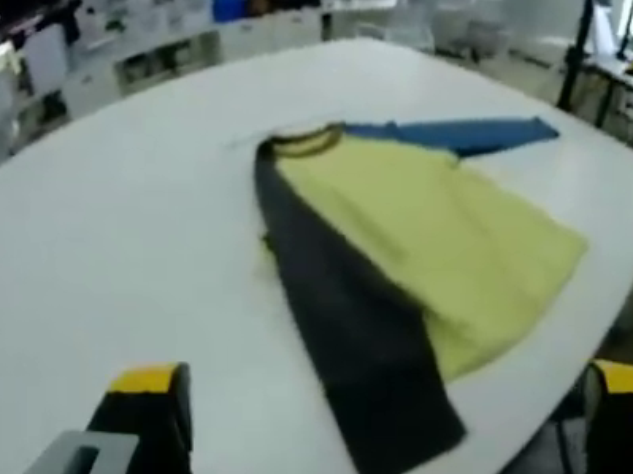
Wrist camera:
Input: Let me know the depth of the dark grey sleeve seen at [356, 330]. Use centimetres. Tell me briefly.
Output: The camera is separated from the dark grey sleeve seen at [356, 330] by 26.7 centimetres.
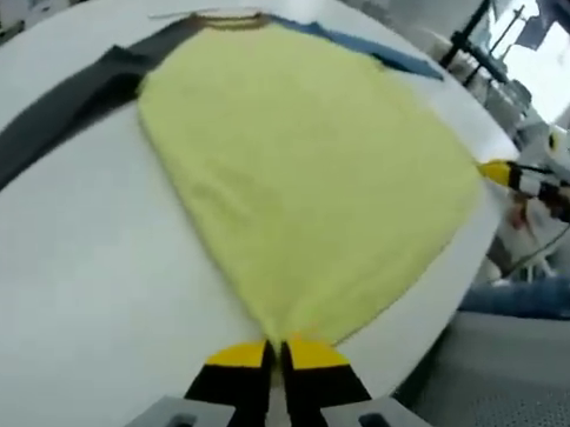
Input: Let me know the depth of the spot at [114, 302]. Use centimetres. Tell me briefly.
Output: The camera is separated from the spot at [114, 302] by 10.4 centimetres.
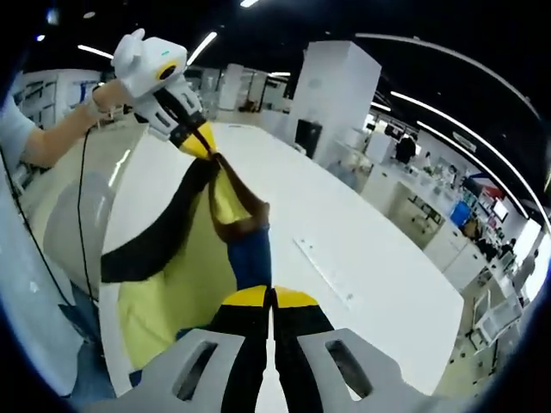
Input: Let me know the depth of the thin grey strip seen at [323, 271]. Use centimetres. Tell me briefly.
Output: The camera is separated from the thin grey strip seen at [323, 271] by 48.1 centimetres.
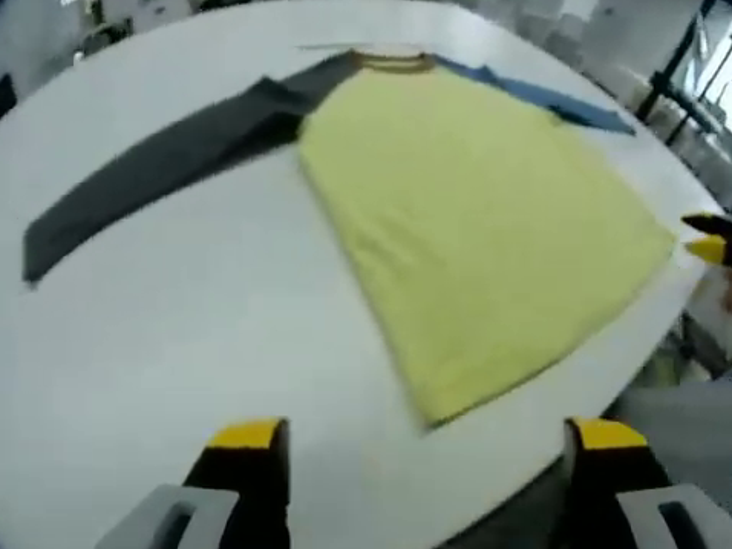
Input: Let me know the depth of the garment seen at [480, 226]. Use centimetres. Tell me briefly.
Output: The camera is separated from the garment seen at [480, 226] by 22.9 centimetres.
